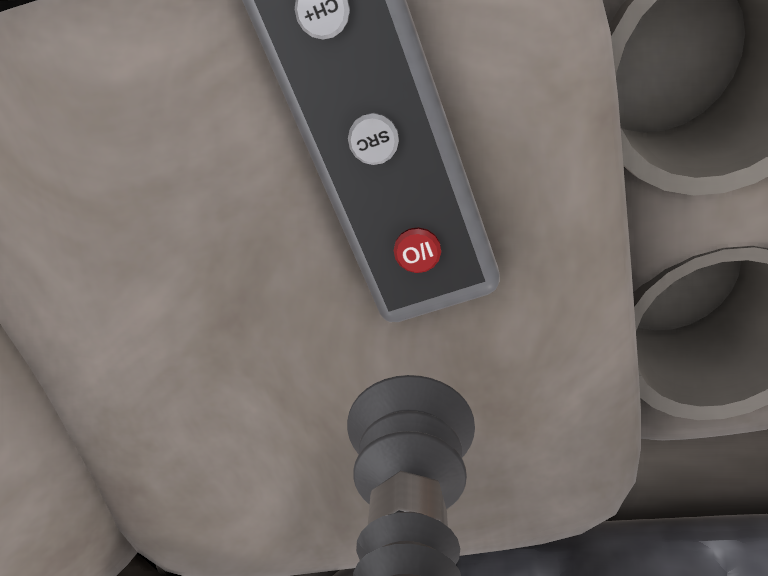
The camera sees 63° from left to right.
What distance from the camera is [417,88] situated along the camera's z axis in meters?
0.19

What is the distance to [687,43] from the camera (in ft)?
0.97

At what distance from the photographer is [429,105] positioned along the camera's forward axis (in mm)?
192

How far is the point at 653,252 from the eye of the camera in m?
0.27

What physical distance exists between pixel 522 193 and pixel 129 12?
5.66 inches

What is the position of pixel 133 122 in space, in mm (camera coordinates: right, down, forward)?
(-86, -57, 214)

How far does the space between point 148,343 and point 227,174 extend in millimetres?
84

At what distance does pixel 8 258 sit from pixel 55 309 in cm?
2.6

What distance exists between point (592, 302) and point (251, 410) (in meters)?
0.15

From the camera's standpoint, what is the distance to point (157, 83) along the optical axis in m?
0.21

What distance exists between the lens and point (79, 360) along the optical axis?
0.864ft

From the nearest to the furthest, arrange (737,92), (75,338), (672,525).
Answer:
(75,338) → (737,92) → (672,525)

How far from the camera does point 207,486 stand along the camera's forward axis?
292mm

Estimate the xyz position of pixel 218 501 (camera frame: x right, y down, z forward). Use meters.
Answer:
(-0.079, 0.102, 0.296)

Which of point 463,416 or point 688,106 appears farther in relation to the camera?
point 688,106

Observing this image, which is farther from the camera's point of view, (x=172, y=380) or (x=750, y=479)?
(x=750, y=479)

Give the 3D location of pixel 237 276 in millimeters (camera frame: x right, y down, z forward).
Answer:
(-56, -4, 239)

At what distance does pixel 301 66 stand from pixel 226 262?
0.08 meters

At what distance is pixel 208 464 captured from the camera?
0.937 feet

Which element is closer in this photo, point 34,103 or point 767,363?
point 34,103

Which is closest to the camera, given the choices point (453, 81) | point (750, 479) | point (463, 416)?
point (463, 416)

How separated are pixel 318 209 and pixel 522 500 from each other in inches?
6.51

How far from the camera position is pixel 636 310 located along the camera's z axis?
0.932 feet
